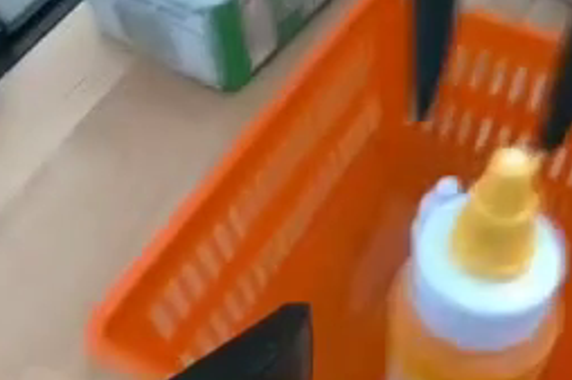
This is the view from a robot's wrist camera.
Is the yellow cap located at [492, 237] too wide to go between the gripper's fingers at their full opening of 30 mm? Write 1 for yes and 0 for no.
0
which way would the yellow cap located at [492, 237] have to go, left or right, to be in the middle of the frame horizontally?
left
